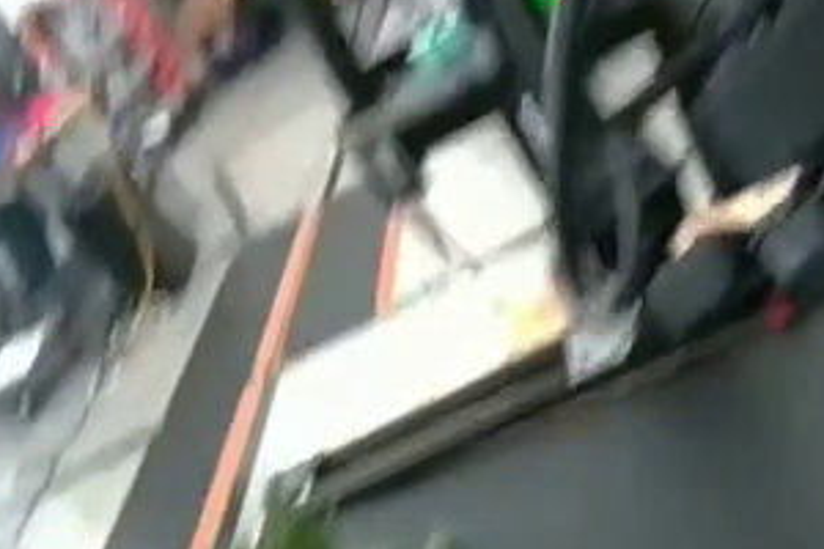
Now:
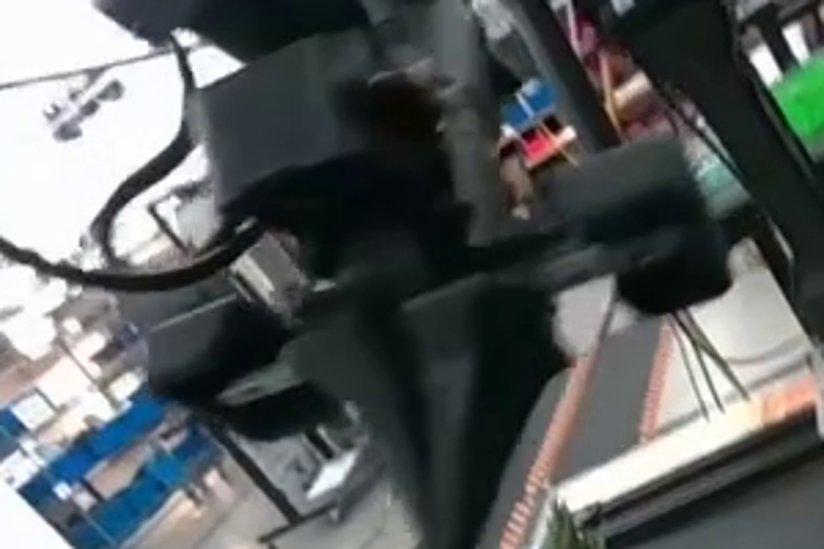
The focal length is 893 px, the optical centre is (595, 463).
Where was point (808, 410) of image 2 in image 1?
[557, 345]
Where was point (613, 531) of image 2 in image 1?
[348, 489]
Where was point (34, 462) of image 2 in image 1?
out of view
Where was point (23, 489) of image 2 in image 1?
out of view
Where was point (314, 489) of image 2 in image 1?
out of view
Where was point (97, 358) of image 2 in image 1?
out of view
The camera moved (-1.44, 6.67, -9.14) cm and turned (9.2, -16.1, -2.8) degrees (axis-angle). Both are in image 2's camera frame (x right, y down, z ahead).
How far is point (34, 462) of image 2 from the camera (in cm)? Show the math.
Match in image 1: out of view, so can't triangulate
Depth by eye ≈ 493.0 cm
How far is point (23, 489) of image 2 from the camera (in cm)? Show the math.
Match in image 1: out of view, so can't triangulate
Depth by eye ≈ 492.0 cm
